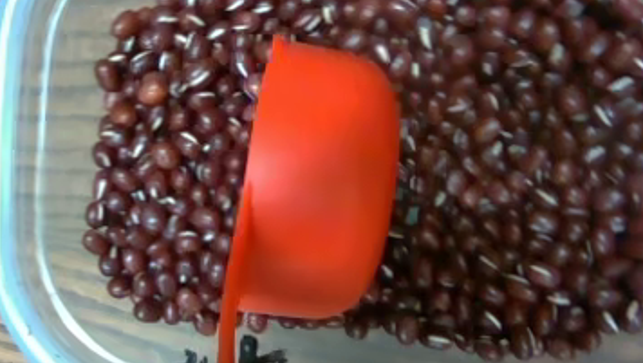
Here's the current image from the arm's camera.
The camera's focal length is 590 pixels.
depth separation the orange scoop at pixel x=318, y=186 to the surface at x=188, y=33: 1.5 in
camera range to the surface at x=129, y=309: 7.5 in
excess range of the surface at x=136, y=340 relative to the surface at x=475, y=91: 1.8 in
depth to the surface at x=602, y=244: 5.7 in
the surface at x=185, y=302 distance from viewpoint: 5.6 in
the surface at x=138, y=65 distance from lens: 5.5 in
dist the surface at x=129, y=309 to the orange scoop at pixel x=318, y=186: 4.6 in
